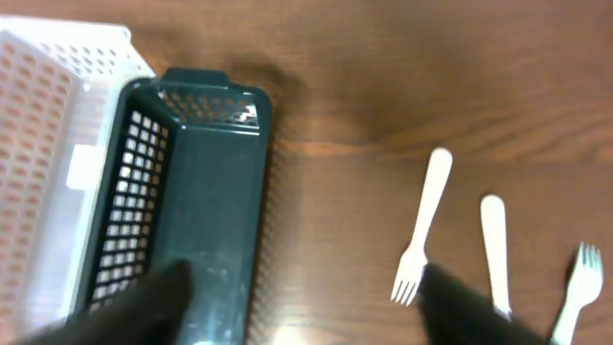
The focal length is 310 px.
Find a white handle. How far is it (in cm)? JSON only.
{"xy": [442, 159], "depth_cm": 32.0}
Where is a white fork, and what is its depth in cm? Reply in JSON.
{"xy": [414, 260], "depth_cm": 30.5}
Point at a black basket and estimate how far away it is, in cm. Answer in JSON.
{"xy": [177, 206], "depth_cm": 31.7}
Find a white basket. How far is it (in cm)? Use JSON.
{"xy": [71, 61], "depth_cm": 30.2}
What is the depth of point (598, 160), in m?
0.32
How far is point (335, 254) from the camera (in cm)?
30.9
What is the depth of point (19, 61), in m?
0.28
